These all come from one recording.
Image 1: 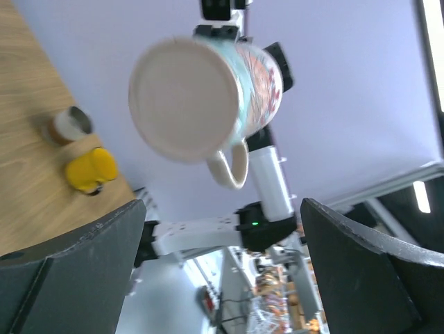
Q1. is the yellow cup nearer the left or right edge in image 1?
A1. left

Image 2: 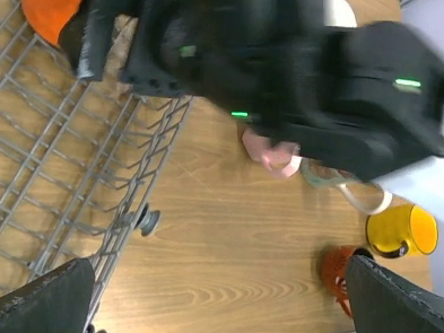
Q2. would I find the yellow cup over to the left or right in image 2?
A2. right

